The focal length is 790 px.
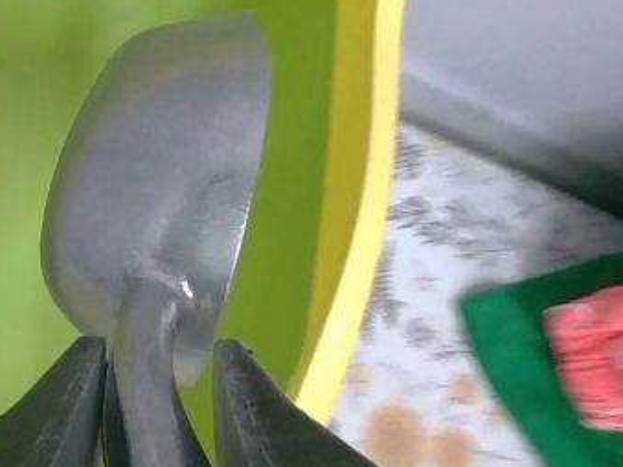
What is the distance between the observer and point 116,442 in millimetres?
117

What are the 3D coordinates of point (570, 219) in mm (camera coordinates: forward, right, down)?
(563, 169, -9)

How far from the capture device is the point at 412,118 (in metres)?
0.49

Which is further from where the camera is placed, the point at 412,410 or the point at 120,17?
the point at 412,410

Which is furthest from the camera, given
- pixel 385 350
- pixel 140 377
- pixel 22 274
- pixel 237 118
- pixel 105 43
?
pixel 385 350

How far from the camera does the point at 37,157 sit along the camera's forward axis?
355 millimetres

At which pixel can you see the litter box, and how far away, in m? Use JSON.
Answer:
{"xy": [373, 81], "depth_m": 0.302}

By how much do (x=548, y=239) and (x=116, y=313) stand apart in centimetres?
44.6

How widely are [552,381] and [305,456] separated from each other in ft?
1.44

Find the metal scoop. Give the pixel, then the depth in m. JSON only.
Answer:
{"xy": [158, 192], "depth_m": 0.153}

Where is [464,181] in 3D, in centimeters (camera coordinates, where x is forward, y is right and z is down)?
(51.5, 9.2, -3.2)

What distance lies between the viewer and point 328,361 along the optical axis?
28.9 centimetres

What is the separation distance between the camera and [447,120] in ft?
1.64

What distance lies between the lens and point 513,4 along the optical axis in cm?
39.9

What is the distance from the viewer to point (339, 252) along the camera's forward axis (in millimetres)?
295

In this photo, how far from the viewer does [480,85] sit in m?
0.47

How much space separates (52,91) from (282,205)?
12.6 cm

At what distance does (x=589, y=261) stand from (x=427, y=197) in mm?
133

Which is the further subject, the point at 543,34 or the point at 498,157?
the point at 498,157
